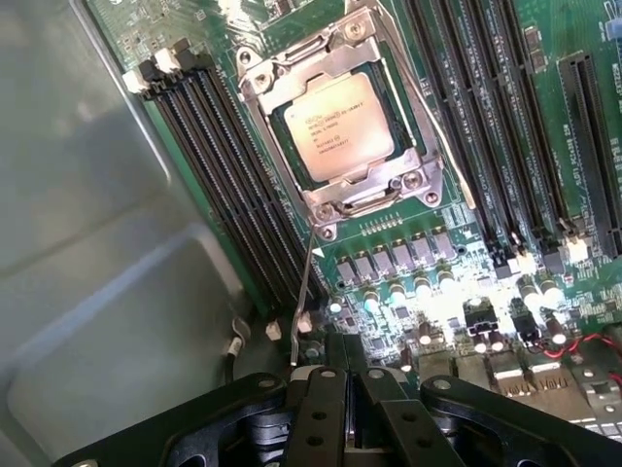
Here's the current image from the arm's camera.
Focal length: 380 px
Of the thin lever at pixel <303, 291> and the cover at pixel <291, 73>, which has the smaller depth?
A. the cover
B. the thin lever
A
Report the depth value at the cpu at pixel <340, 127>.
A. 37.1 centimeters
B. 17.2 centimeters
B
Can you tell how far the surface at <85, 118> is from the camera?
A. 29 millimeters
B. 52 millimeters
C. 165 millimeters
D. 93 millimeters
C
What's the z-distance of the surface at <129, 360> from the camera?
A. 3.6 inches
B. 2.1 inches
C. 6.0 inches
C
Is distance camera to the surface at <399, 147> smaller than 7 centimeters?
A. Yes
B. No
B
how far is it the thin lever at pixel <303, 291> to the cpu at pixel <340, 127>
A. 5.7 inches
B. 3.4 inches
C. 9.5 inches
B
